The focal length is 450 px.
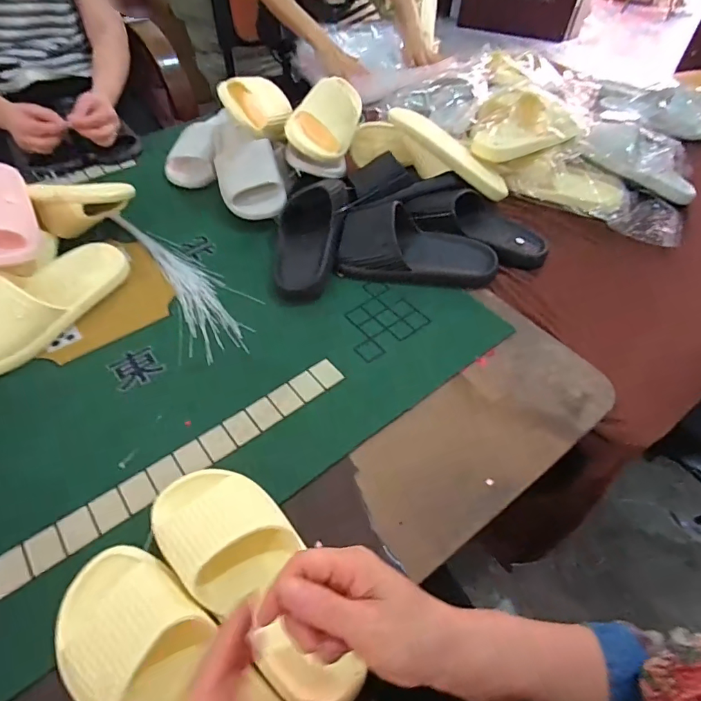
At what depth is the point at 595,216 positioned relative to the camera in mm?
787

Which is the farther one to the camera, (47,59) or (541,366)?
(47,59)

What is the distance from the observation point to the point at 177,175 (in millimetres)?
849

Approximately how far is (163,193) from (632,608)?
1.258 meters

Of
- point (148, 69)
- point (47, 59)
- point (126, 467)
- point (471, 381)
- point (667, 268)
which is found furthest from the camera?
point (148, 69)

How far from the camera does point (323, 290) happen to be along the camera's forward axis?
65.1 cm

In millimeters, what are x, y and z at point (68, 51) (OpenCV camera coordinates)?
(-634, -671, 1000)

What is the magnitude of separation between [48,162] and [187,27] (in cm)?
148.1

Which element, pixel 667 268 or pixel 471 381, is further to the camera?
pixel 667 268

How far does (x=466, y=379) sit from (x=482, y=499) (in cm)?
14.6

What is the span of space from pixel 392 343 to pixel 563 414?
224 mm

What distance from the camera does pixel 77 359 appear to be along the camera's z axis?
0.582 metres

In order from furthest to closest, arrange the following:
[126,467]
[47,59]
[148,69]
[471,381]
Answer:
[148,69], [47,59], [471,381], [126,467]

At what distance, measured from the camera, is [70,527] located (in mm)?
447

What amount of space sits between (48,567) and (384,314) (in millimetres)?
467

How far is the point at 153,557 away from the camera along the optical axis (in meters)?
0.404

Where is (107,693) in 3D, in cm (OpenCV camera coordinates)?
(-17.5, 24.7, 32.0)

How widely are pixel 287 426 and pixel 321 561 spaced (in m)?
0.248

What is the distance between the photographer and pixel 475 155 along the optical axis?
816 mm

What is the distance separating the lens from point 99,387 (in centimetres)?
54.8

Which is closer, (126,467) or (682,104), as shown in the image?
(126,467)

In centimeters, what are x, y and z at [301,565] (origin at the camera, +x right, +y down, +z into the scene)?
(-3.0, 13.5, 27.8)

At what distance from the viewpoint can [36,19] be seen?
94.2cm
